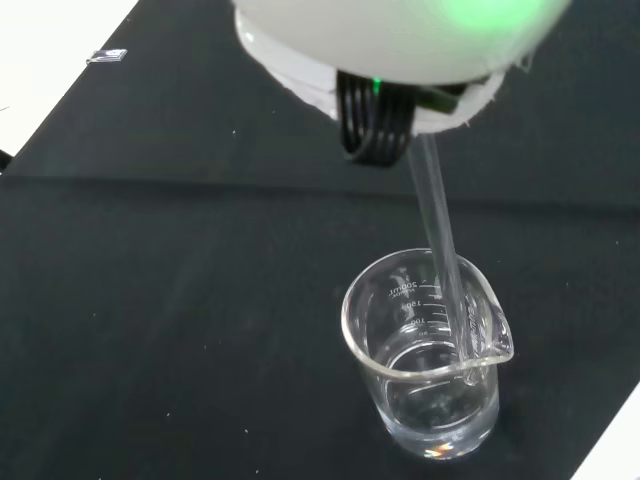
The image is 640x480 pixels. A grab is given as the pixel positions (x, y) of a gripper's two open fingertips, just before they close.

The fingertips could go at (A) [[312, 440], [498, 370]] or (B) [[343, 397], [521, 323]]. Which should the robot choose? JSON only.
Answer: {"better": "B", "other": "finger_hits_object"}

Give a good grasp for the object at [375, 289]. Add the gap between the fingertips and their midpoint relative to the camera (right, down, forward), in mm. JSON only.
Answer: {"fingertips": [[331, 357], [523, 324]], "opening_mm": 90, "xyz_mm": [48, 47, 285]}

